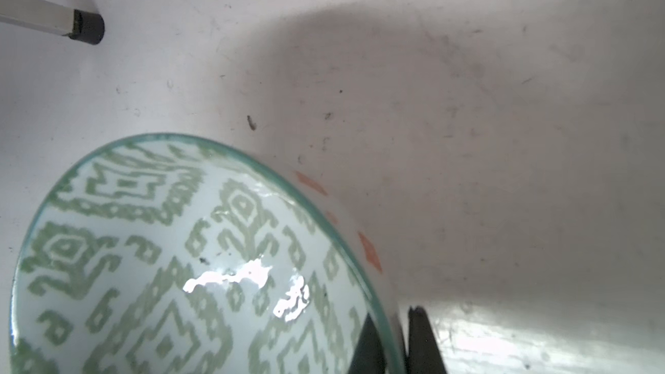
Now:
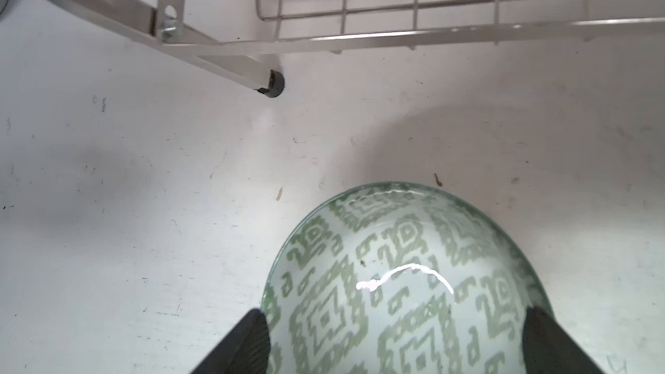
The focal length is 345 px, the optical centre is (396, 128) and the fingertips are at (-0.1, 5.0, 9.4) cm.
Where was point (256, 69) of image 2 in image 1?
[58, 13]
